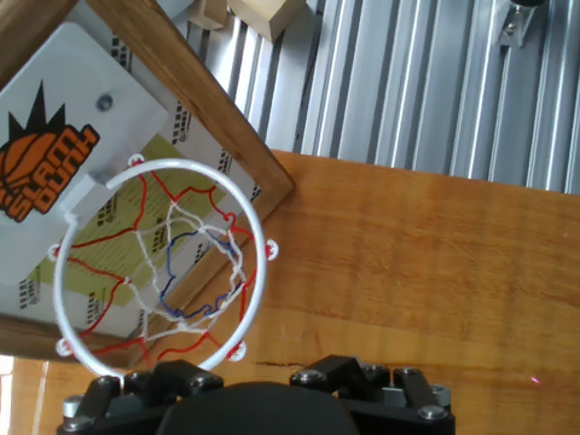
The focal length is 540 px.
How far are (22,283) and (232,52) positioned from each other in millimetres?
331

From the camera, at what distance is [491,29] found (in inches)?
23.38

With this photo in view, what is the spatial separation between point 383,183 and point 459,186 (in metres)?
0.08

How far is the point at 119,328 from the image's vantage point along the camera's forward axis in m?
0.50

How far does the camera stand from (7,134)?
292 mm

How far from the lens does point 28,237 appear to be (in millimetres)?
355

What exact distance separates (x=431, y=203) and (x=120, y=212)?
12.96 inches

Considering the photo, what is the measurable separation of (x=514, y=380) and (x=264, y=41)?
43.7 cm

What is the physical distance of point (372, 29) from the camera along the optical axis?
0.59 meters

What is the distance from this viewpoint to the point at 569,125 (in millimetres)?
587

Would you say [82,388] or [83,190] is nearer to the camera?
[83,190]

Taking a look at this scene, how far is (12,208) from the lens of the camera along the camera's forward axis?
0.33 m

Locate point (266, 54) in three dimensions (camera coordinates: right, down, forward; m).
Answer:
(-0.026, -0.176, 0.591)

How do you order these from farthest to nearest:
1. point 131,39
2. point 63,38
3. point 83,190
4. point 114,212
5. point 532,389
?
point 532,389 → point 114,212 → point 83,190 → point 131,39 → point 63,38

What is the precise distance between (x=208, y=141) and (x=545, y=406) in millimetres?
426

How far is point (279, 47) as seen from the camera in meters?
0.59

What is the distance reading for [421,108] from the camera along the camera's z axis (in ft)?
1.94

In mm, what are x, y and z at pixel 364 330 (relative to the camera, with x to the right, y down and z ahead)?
(77, 117, 569)

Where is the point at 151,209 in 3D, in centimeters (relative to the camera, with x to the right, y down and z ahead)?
(-10.5, -0.6, 41.0)

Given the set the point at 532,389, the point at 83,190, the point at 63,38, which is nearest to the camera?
the point at 63,38

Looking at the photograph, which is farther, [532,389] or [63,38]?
[532,389]

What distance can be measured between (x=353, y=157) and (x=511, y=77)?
18.7cm
